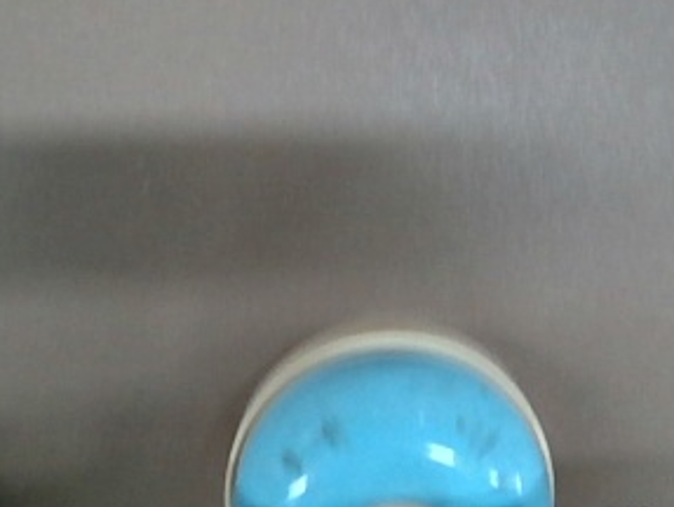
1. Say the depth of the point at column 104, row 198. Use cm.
18.2
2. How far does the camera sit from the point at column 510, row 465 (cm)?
16.2
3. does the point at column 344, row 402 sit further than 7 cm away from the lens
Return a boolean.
True
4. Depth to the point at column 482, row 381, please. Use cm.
17.2
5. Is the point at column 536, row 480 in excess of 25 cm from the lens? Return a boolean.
False
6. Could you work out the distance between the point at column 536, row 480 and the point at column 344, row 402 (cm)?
3.7
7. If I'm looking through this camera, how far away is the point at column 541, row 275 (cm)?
18.3
